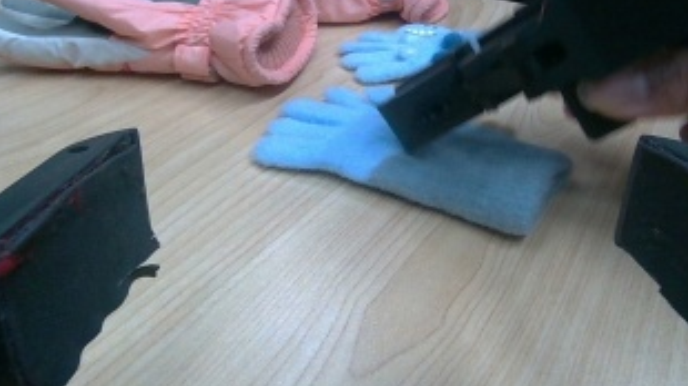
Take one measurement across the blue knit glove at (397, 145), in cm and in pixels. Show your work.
True size ≈ 13.1 cm
Endpoints: (283, 114), (556, 190)
Apparent size = √((556 − 283)² + (190 − 114)²) = 283 px
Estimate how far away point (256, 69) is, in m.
0.26
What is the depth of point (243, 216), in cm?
19.3
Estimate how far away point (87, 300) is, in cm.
7.4
